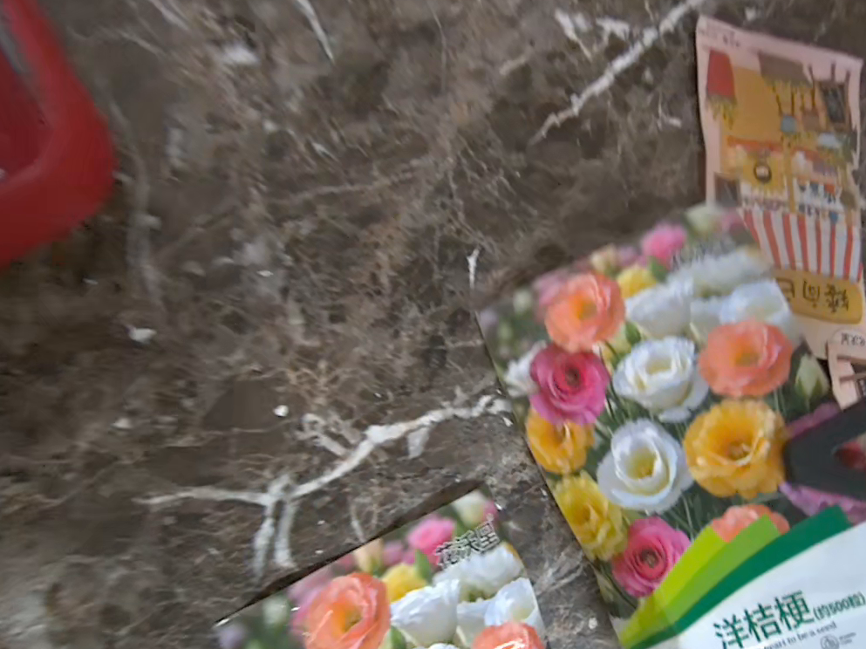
Operator: How much is the width of the flower packet seen at (651, 358)?
[1] 114 millimeters [2] 218 millimeters [3] 60 millimeters [4] 415 millimeters
Robot: 1
Operator: What's the depth to the flower packet seen at (651, 358)?
[1] 162 millimeters [2] 242 millimeters
Robot: 2
